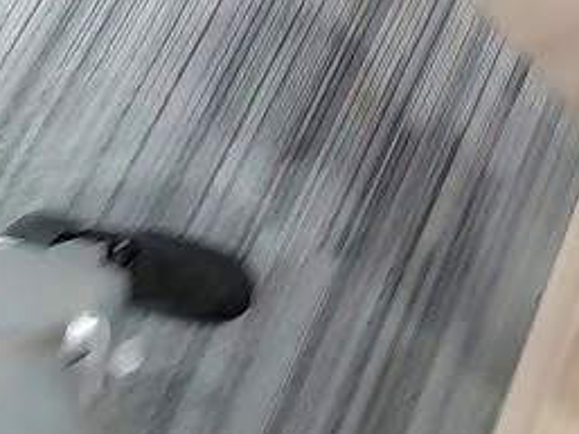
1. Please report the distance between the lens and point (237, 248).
23.5 inches.
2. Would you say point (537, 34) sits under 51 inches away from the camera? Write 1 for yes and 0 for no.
1
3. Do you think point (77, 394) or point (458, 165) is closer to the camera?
Point (77, 394).
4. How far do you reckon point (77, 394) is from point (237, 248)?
13.6 inches.
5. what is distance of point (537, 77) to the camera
25.4 inches.
